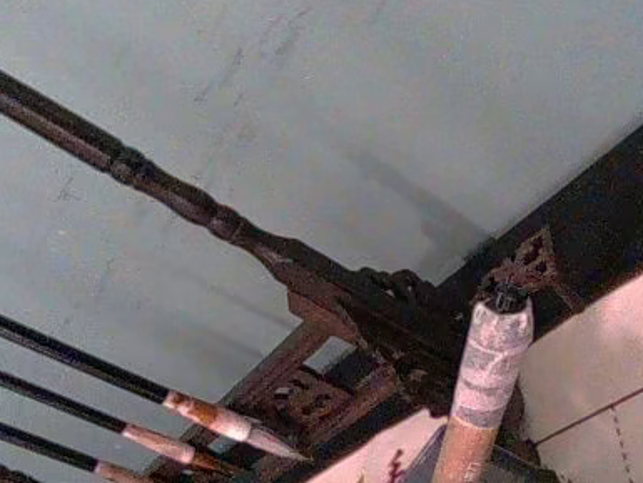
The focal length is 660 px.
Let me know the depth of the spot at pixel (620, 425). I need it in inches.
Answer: The depth is 9.8 inches.
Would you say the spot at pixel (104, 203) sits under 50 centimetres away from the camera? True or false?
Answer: true
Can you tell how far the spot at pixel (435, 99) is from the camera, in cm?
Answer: Around 34.4 centimetres.
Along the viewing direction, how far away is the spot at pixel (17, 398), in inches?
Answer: Looks like 22.7 inches.
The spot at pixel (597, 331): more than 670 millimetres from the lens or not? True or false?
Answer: false
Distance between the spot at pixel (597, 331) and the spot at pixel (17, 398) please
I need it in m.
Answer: Approximately 0.492 metres.
